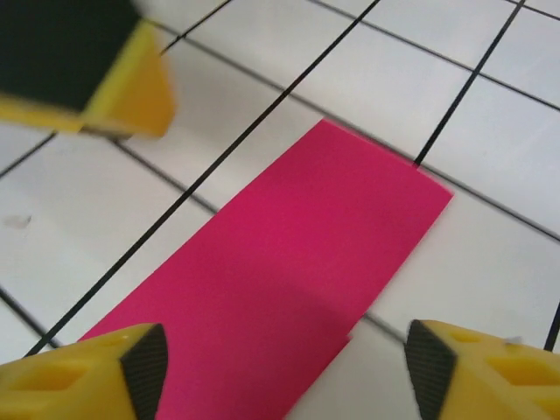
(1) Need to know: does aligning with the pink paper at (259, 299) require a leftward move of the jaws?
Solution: yes
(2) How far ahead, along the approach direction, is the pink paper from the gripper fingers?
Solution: Roughly 6.9 centimeters ahead of the tips.
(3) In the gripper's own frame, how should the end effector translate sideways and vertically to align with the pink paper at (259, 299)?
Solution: Move the gripper 1.3 centimeters to the left and 4.5 centimeters down.
